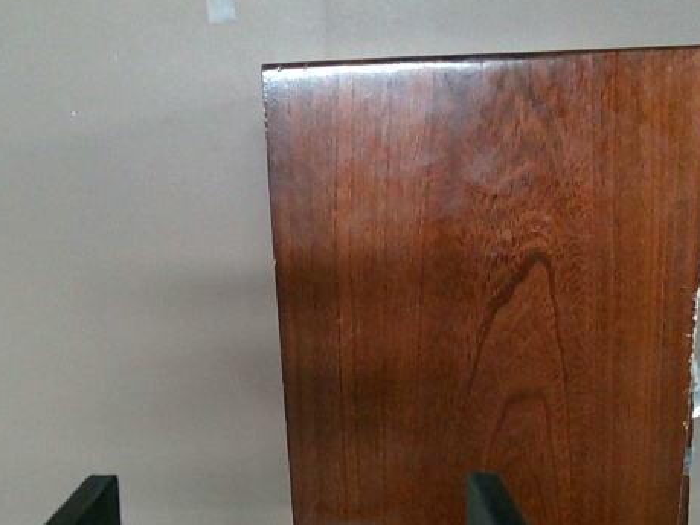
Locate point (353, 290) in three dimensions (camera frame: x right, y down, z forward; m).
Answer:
(0.002, 0.017, 0.355)

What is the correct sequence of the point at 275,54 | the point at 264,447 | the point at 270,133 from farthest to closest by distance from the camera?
the point at 264,447 → the point at 275,54 → the point at 270,133

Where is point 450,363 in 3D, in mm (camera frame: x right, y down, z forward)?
(62, 63, 367)

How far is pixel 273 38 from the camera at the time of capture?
521 mm

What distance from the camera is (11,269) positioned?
55.8cm

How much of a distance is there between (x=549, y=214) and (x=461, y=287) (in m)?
0.07

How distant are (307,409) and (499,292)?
0.455ft

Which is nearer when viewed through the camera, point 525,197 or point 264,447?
point 525,197

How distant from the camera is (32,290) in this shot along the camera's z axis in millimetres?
563

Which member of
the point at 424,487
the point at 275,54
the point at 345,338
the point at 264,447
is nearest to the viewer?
the point at 345,338

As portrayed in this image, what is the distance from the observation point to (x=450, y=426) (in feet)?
1.24

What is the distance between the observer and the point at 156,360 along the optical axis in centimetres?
58.2

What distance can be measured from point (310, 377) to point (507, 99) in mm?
200

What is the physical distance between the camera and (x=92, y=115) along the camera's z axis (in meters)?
0.53

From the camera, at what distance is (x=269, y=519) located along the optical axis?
0.62 metres

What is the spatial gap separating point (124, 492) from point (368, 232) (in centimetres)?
44.7

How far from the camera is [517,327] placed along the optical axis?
36.3 centimetres

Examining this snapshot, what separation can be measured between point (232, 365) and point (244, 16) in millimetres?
327

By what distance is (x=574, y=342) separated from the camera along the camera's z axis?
0.37m

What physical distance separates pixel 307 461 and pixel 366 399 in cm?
5.8

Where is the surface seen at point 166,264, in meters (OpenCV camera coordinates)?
(-0.176, 0.002, 0.562)

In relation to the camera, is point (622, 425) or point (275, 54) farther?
point (275, 54)

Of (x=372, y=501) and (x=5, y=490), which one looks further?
(x=5, y=490)
